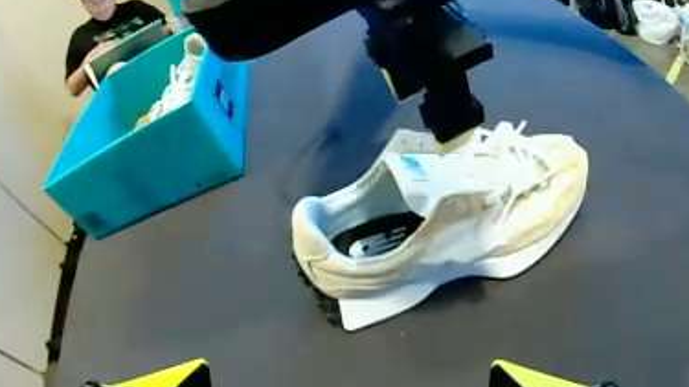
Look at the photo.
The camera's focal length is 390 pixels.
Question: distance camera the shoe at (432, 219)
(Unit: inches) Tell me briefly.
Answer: From the lens, the shoe at (432, 219) is about 11 inches away.

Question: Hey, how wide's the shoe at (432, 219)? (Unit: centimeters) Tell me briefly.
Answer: For the shoe at (432, 219), the width is 12 centimeters.

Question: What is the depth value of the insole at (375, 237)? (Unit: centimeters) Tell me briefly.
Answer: The camera is separated from the insole at (375, 237) by 34 centimeters.

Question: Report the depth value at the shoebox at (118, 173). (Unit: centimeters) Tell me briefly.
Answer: The camera sees the shoebox at (118, 173) at a depth of 47 centimeters.

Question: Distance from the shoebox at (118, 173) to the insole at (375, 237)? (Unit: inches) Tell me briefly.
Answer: As the crow flies, the insole at (375, 237) to the shoebox at (118, 173) is 15 inches.

